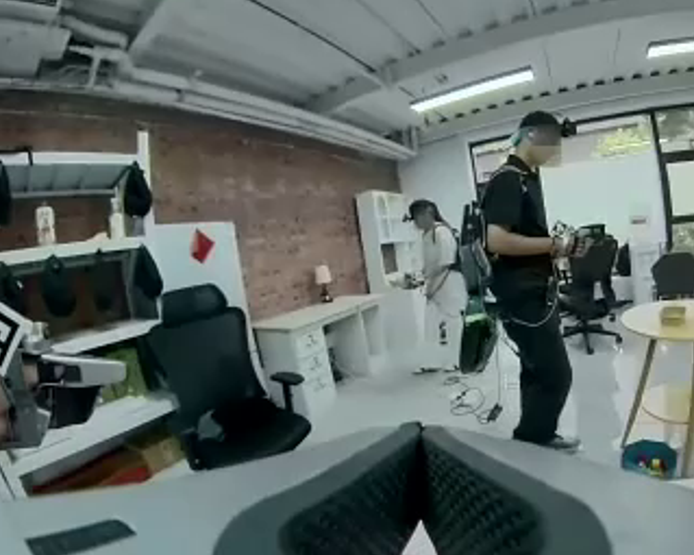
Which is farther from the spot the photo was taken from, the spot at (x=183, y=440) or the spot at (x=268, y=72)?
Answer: The spot at (x=268, y=72).
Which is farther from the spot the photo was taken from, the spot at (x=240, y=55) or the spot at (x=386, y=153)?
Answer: The spot at (x=386, y=153).
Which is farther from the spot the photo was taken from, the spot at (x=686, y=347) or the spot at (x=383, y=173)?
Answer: The spot at (x=383, y=173).
